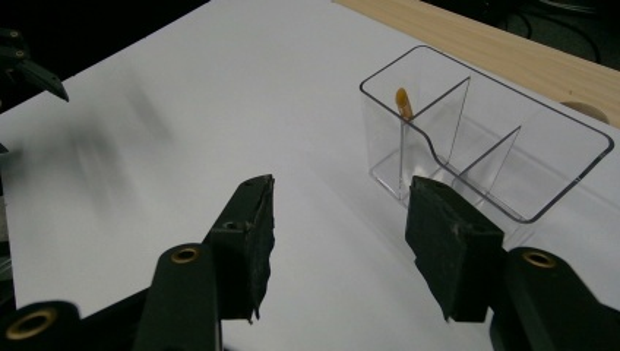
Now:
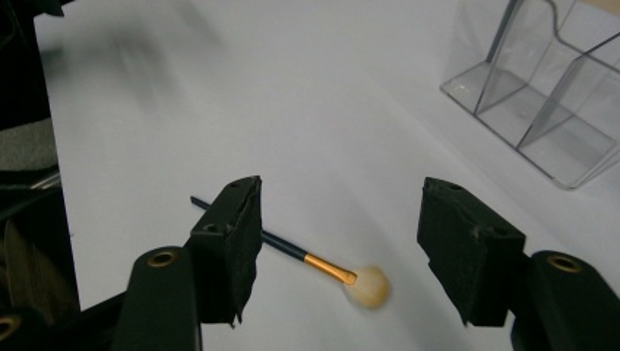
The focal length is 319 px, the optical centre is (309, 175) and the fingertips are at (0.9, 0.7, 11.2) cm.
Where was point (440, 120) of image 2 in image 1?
[370, 207]
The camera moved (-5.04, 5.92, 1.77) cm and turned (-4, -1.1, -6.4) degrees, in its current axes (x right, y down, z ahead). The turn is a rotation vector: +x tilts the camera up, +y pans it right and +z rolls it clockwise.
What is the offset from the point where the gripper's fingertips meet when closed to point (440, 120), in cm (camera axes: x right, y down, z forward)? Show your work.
Same point in image 1: (370, 207)
Lens distortion: small
Without the rotation = (370, 207) rotated by (4, 1.1, 6.4) degrees = (373, 192)
Disparity in y = 192 − 120 = 72 px
Pixels from centre = 192 − 175 = 17 px
Depth = (focal length × move down − pixels from centre × move ahead) / disparity = (319 × 5.92 − 17 × 1.77) / 72 = (1888.48 − 30.09) / 72 = 1858.39 / 72 = 25.8 cm
Right of the camera = (x − centre x) × depth / focal length = (440 − 309) × 25.8 / 319 = 10.6 cm
Down from the camera = (y − centre y) × depth / focal length = (120 − 175) × 25.8 / 319 = -4.4 cm
Offset = (right, down, depth) − fingertips = (10.6, -4.4, 25.8) − (0.9, 0.7, 11.2) = (9.7, -5.1, 14.6) cm
Between the fingers? no
